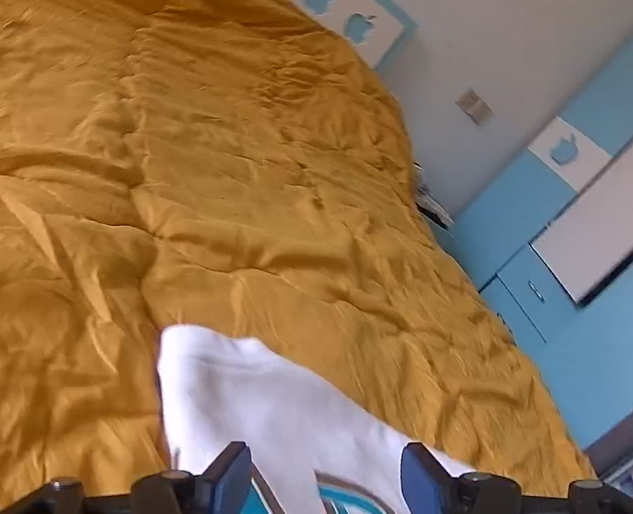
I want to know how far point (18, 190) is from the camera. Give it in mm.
312 mm
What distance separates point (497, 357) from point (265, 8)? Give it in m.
1.006 m
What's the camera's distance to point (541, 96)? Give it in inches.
77.6 in
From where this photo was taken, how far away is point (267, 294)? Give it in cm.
42.1 cm
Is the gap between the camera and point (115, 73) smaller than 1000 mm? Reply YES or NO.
YES
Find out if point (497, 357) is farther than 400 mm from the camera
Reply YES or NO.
YES
